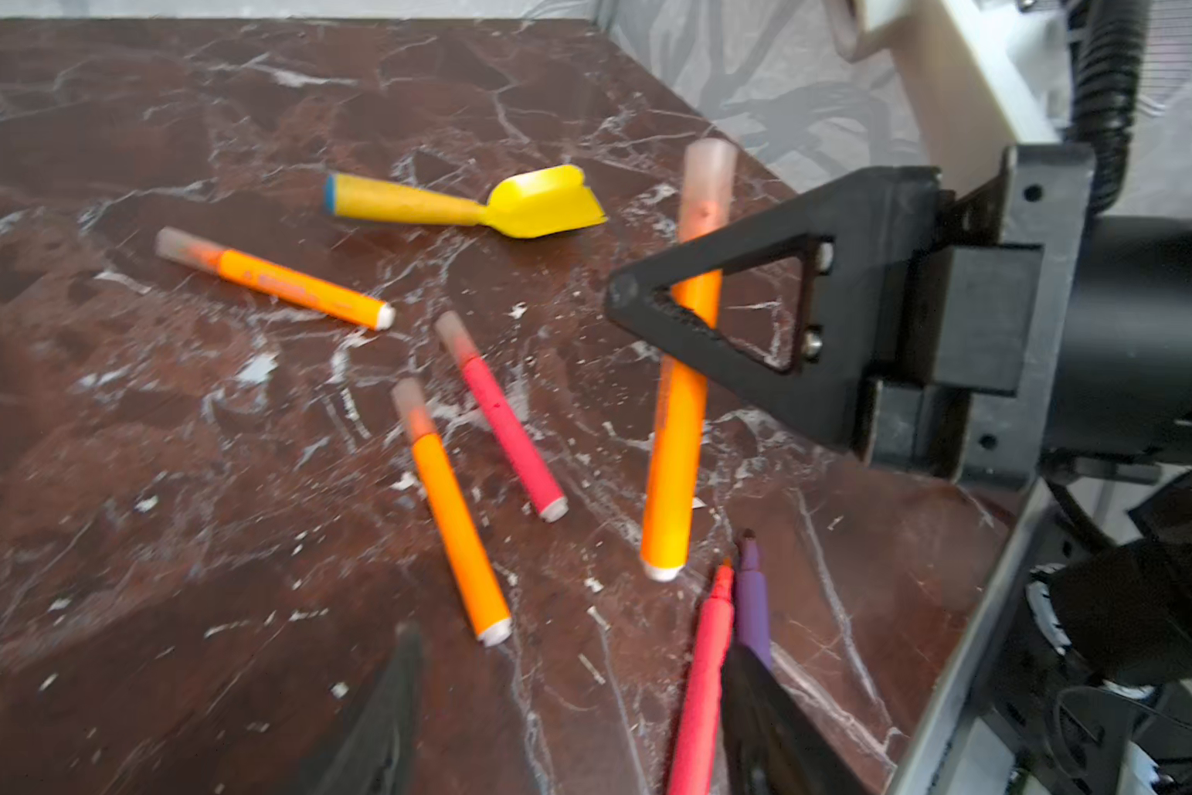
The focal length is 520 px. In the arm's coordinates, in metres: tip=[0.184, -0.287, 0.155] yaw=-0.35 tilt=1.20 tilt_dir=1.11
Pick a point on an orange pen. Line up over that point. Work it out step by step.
Orange pen: pixel (673, 470)
Where the gripper would land: (454, 777)
Gap right in the picture ≈ 0.042 m
Gap up in the picture ≈ 0.062 m
Picture right, in the arm's axes = (cos(yaw), sin(yaw)) = (cos(-0.35), sin(-0.35)) = (0.939, -0.343)
Picture up, in the arm's axes = (-sin(yaw), cos(yaw)) = (0.343, 0.939)
Move = gap right × picture right + gap up × picture up = 0.042 × (0.939, -0.343) + 0.062 × (0.343, 0.939) = (0.061, 0.044) m
Goal = tip + move = (0.184, -0.287) + (0.061, 0.044) = (0.245, -0.243) m
Distance to move = √(0.061² + 0.044²) = 0.075 m
Lined up before moving (within 0.02 m)? 0.075 ≥ 0.02, so no
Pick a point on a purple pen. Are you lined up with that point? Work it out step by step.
Purple pen: pixel (754, 599)
Where the gripper would land: (454, 777)
Gap right in the picture ≈ 0.139 m
Gap up in the picture ≈ 0.070 m
Picture right, in the arm's axes = (cos(yaw), sin(yaw)) = (cos(-0.35), sin(-0.35)) = (0.939, -0.343)
Picture up, in the arm's axes = (-sin(yaw), cos(yaw)) = (0.343, 0.939)
Move = gap right × picture right + gap up × picture up = 0.139 × (0.939, -0.343) + 0.070 × (0.343, 0.939) = (0.155, 0.018) m
Goal = tip + move = (0.184, -0.287) + (0.155, 0.018) = (0.339, -0.269) m
Distance to move = √(0.155² + 0.018²) = 0.156 m
Lined up (within 0.02 m)? 0.156 ≥ 0.02, so no
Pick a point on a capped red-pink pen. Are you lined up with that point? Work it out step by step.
Capped red-pink pen: pixel (508, 424)
Where the gripper would land: (454, 777)
Gap right in the picture ≈ 0.007 m
Gap up in the picture ≈ 0.146 m
Picture right, in the arm's axes = (cos(yaw), sin(yaw)) = (cos(-0.35), sin(-0.35)) = (0.939, -0.343)
Picture up, in the arm's axes = (-sin(yaw), cos(yaw)) = (0.343, 0.939)
Move = gap right × picture right + gap up × picture up = 0.007 × (0.939, -0.343) + 0.146 × (0.343, 0.939) = (0.057, 0.135) m
Goal = tip + move = (0.184, -0.287) + (0.057, 0.135) = (0.241, -0.152) m
Distance to move = √(0.057² + 0.135²) = 0.147 m
Lined up (within 0.02 m)? 0.147 ≥ 0.02, so no
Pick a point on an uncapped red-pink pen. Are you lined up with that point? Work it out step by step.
Uncapped red-pink pen: pixel (701, 688)
Where the gripper would land: (454, 777)
Gap right in the picture ≈ 0.104 m
Gap up in the picture ≈ 0.030 m
Picture right, in the arm's axes = (cos(yaw), sin(yaw)) = (cos(-0.35), sin(-0.35)) = (0.939, -0.343)
Picture up, in the arm's axes = (-sin(yaw), cos(yaw)) = (0.343, 0.939)
Move = gap right × picture right + gap up × picture up = 0.104 × (0.939, -0.343) + 0.030 × (0.343, 0.939) = (0.108, -0.008) m
Goal = tip + move = (0.184, -0.287) + (0.108, -0.008) = (0.292, -0.295) m
Distance to move = √(0.108² + (-0.008)²) = 0.108 m
Lined up (within 0.02 m)? 0.108 ≥ 0.02, so no
